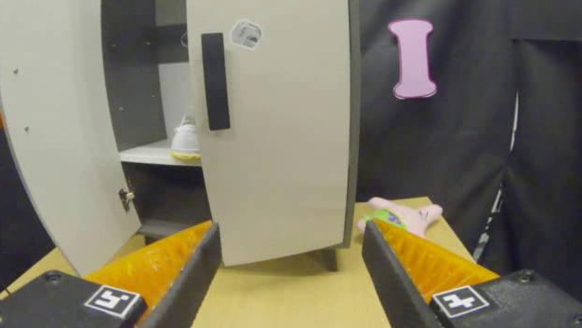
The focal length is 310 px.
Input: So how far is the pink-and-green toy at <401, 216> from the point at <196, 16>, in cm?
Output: About 74.5cm.
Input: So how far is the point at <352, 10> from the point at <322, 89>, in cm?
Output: About 15.8cm.
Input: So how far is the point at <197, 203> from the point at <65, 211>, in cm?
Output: About 38.0cm.
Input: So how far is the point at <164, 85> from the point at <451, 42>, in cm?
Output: About 97.5cm.
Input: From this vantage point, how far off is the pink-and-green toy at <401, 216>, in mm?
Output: About 792mm.
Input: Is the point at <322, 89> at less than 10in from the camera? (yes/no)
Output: No.
